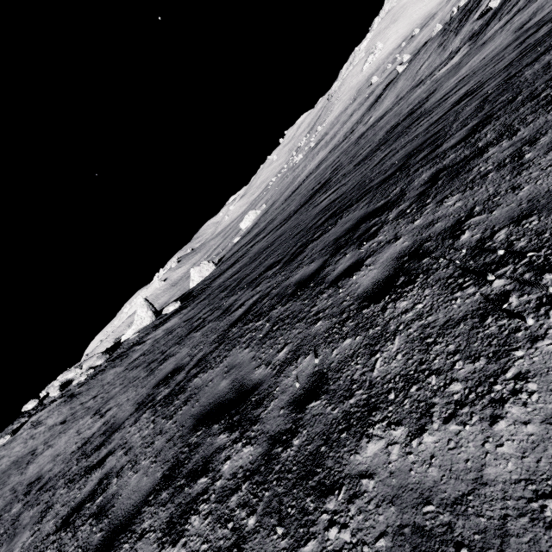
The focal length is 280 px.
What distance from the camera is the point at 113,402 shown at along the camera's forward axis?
9.08m

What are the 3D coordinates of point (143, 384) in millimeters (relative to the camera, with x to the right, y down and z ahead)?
(-3976, 3251, 8289)

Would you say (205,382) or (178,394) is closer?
(205,382)

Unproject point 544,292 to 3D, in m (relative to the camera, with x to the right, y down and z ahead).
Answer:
(1.59, 0.10, 1.64)

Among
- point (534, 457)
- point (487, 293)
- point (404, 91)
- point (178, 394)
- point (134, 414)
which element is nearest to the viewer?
point (534, 457)

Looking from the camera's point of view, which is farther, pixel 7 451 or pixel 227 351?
pixel 7 451

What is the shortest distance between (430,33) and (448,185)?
8694 cm

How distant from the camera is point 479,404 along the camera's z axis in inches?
55.7

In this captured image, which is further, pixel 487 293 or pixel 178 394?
pixel 178 394

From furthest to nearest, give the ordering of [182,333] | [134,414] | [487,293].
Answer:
[182,333], [134,414], [487,293]

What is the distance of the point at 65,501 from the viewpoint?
502 cm

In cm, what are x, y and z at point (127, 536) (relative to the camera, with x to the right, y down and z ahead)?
(-148, 260, 275)

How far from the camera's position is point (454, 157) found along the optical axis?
459 centimetres

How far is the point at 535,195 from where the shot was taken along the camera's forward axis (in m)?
2.39

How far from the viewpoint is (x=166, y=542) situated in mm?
2264

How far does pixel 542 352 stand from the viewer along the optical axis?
1.40 meters

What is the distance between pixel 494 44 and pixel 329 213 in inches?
563

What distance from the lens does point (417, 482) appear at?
134 cm

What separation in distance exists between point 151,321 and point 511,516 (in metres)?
22.8

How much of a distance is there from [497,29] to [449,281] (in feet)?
78.4

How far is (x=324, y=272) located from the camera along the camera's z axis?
470 centimetres

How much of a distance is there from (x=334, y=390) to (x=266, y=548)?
3.49 feet

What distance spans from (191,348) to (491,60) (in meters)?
16.6
